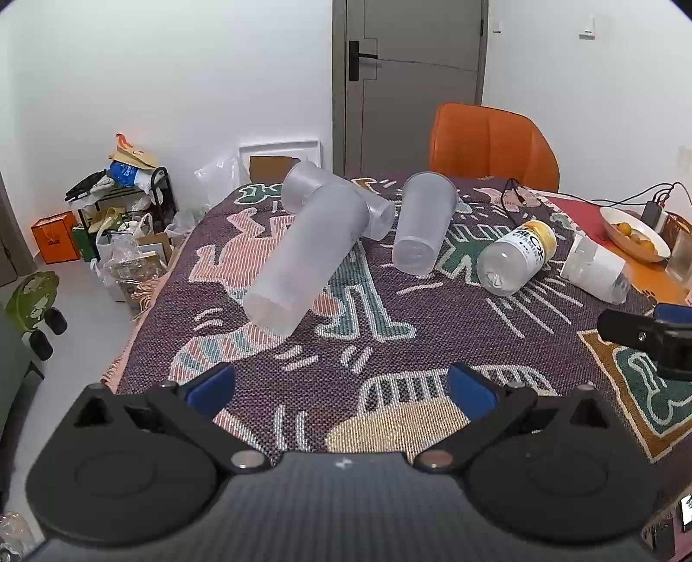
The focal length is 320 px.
**If I'm looking through this camera, how far away is the surface at (310, 86), in mm? Leave out the unit.**
1427

**Check whether the distance from the camera to the surface at (242, 415) exceeds 300 mm. True or false?**
False

**How far off is the surface at (503, 258) from whoever took this picture, in mm? Leave out the unit.**
314

**Compare the surface at (94, 200) with the surface at (518, 125): which one is closer to the camera?**
surface at (518, 125)

**What is the direct line distance between the surface at (168, 140) and the surface at (242, 415), in mm? Leave out the unit.**
1803

**Camera-to-surface at (168, 140) range, in mm? Leave out the unit.**
1477

**What's the range from the camera to the surface at (430, 293), in mm? Leave out the unit.**
340

